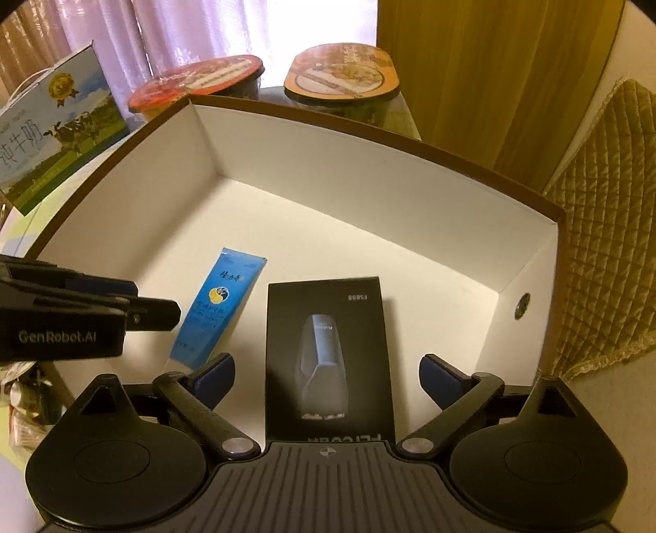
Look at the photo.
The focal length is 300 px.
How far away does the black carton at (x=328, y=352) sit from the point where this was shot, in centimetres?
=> Roughly 19 cm
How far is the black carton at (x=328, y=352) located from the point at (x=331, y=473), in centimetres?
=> Roughly 14 cm
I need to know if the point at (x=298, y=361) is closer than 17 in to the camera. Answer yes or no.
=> Yes
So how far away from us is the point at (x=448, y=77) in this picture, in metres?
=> Roughly 0.42 m
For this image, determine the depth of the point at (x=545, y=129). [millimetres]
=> Roughly 492 mm
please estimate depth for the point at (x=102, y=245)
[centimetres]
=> Roughly 23 cm
